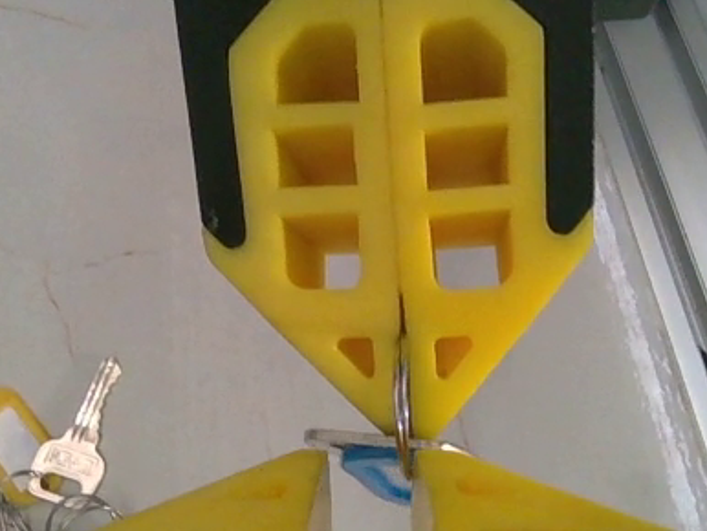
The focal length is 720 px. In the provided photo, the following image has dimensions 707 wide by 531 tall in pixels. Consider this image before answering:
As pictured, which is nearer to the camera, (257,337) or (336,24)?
(336,24)

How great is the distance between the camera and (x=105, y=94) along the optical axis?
317 millimetres

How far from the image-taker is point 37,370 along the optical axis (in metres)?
0.275

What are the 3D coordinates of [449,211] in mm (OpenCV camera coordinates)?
(12, -7, 92)

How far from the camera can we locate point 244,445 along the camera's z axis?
0.845 feet

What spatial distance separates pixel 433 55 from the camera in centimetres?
9.3

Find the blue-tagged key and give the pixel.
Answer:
(367, 469)

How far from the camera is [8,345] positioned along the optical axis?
280mm

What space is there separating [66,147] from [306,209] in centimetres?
24.9

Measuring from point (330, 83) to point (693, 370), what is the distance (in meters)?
0.205

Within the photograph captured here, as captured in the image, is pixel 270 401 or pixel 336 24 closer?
pixel 336 24

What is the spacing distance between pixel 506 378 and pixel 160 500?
12.8cm

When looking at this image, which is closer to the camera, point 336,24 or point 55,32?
point 336,24

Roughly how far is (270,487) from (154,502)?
7.51 inches

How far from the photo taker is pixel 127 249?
28.9 centimetres

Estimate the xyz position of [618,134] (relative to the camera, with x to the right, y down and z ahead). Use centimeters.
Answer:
(10.7, -5.3, 28.7)

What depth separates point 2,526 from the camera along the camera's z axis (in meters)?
0.254

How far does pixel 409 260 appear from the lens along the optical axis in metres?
0.094
